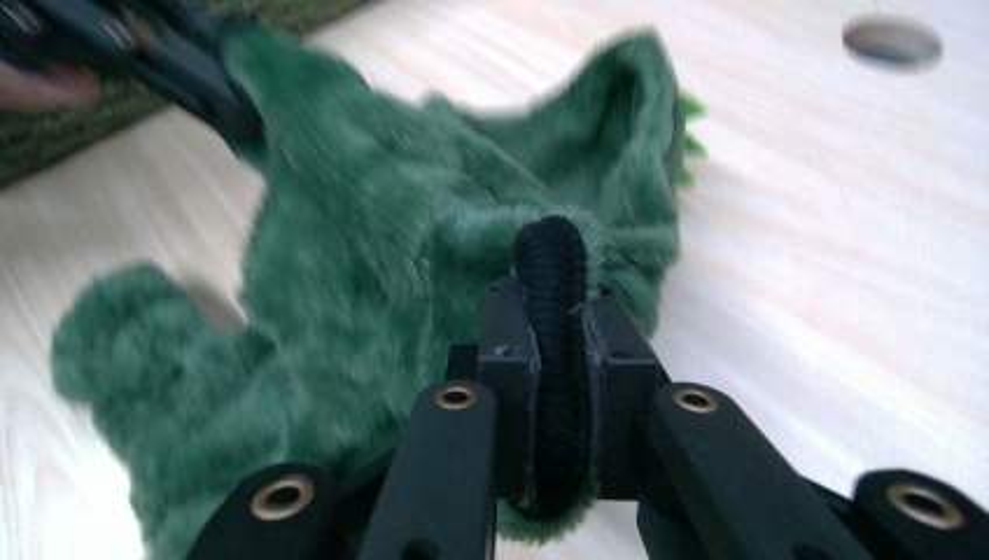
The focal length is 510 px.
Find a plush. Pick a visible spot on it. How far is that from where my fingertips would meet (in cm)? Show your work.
Where the fingertips would meet: at (533, 309), depth ≈ 11.2 cm
Plush: at (409, 185), depth ≈ 14.4 cm
Ahead = object depth - fingertip depth = 14.4 - 11.2 = 3.2 cm
Right of the fingertips ≈ -3.3 cm
Down from the fingertips ≈ -3.3 cm
Distance = √(ahead² + right² + down²) = √(3.2² + (-3.3)² + (-3.3)²) = 5.7 cm
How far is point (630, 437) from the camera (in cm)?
7.3
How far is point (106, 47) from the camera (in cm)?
15.8
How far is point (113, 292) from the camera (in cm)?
18.7
